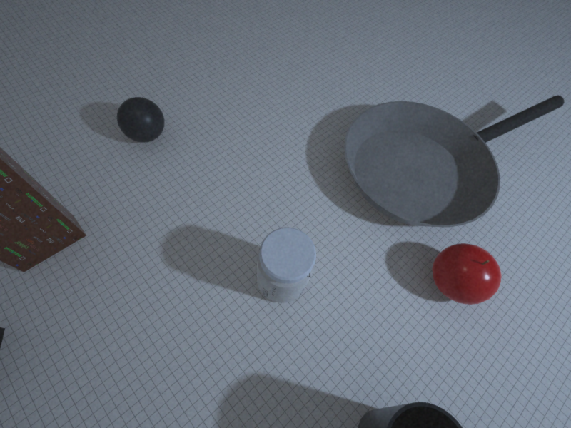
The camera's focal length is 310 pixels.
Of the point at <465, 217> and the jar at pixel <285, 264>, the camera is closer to the jar at pixel <285, 264>.
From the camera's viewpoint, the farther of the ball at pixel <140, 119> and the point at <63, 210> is the ball at pixel <140, 119>.
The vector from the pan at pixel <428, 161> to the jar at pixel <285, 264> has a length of 35 centimeters.
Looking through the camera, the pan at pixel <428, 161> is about 53 centimeters away.
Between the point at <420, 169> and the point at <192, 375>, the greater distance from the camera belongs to the point at <420, 169>.
